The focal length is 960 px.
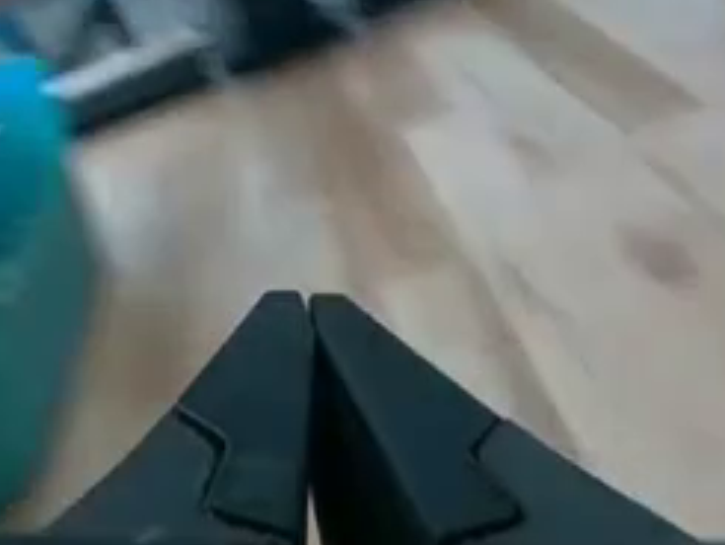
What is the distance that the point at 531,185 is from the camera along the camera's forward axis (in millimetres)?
480

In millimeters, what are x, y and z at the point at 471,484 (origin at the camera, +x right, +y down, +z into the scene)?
(7, 14, 68)

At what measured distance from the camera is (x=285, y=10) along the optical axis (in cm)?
72.9

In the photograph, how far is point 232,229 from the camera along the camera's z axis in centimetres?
55.0

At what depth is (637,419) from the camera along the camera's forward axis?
339 millimetres

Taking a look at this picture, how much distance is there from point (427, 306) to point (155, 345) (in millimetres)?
141

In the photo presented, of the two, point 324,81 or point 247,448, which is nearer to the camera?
point 247,448

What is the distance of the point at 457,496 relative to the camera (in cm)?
6.6

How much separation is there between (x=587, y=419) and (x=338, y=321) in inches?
10.39

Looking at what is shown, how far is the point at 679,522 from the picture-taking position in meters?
0.301

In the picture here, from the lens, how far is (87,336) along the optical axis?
50.5cm

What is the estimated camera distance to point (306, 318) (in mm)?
98

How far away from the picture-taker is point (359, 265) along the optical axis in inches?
18.64

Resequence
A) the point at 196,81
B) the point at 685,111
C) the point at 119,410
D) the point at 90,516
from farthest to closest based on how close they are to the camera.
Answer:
the point at 196,81
the point at 685,111
the point at 119,410
the point at 90,516

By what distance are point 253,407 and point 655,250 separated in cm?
35.4

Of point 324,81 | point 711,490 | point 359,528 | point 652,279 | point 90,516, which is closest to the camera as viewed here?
point 90,516

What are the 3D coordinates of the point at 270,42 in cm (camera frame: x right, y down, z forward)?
(-7.3, -18.0, 73.8)

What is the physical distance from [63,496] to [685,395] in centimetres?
24.6

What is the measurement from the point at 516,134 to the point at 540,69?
0.077 meters

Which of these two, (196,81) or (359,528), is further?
(196,81)

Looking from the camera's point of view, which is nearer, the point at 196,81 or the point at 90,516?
the point at 90,516

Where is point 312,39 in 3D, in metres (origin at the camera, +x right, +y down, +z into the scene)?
(-0.041, -0.183, 0.745)

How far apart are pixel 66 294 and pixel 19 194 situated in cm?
12.5
